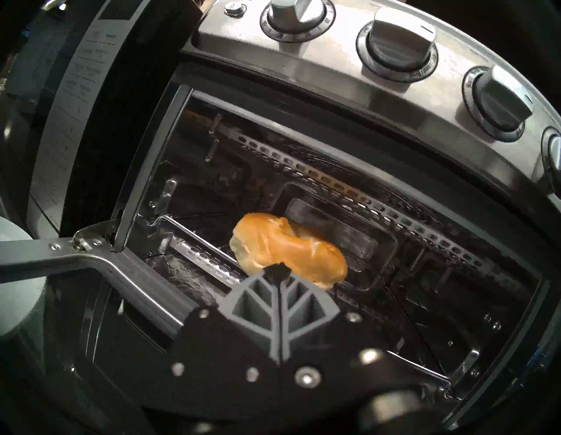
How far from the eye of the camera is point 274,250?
0.13 m

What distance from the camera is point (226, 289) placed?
8.89 inches

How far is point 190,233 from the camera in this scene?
17.0 cm

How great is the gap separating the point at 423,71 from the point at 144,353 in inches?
12.30

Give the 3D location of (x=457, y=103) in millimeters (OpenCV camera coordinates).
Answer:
(104, -63, 103)

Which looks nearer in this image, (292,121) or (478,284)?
(292,121)

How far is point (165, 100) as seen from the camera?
0.557ft

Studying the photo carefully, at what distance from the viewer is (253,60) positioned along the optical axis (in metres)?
0.14

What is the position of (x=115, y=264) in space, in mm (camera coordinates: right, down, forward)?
(-132, 42, 158)

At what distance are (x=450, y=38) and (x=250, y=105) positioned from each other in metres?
0.15

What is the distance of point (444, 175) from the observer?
119 mm

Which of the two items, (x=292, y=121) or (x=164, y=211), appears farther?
(x=164, y=211)

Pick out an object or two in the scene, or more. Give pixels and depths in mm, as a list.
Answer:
- golden bagel [288,249]: 135 mm

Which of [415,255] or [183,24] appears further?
[415,255]

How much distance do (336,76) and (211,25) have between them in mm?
105

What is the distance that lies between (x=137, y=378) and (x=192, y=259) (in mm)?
139

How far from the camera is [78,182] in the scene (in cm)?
15.7

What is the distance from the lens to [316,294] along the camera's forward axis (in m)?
0.09
